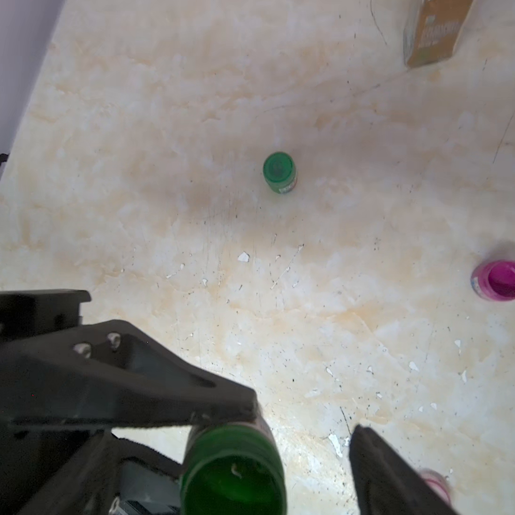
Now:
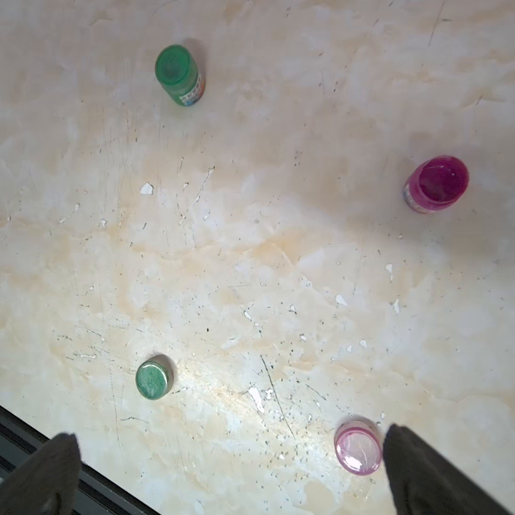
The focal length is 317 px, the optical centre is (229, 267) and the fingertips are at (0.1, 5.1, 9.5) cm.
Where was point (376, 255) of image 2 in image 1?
[446, 331]
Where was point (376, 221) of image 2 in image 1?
[446, 303]
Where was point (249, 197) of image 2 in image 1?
[333, 272]
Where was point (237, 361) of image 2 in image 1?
[319, 410]
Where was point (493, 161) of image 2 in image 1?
out of view
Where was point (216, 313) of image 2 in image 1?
[301, 366]
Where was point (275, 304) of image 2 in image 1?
[354, 364]
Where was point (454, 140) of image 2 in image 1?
out of view
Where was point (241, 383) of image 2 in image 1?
[322, 429]
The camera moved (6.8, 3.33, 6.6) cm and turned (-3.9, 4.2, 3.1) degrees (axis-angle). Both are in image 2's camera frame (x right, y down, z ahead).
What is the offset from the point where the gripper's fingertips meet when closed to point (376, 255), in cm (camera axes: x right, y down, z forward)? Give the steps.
Match in image 1: (446, 331)
Lens distortion: small, but non-square pixels can throw off triangulation
Estimated depth: about 25.0 cm
Right of the camera = (x - centre x) * depth / focal length = (376 - 229) * 25.0 / 317 = 11.6 cm
Down from the camera = (y - centre y) * depth / focal length = (255 - 267) * 25.0 / 317 = -0.9 cm
From the fingertips = (right, down, depth) - fingertips = (11.6, -0.9, 25.0) - (0.1, 5.1, 9.5) = (11.5, -6.0, 15.5) cm
Between the fingers? no
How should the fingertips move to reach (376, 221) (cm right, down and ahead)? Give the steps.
Match in image 1: (446, 303)
Lens distortion: small, but non-square pixels can throw off triangulation
Estimated depth: about 25.1 cm
Right of the camera: about 11.6 cm
Down from the camera: about -3.4 cm
From the fingertips = (right, down, depth) - fingertips = (11.6, -3.4, 25.1) - (0.1, 5.1, 9.5) = (11.5, -8.5, 15.6) cm
Between the fingers? no
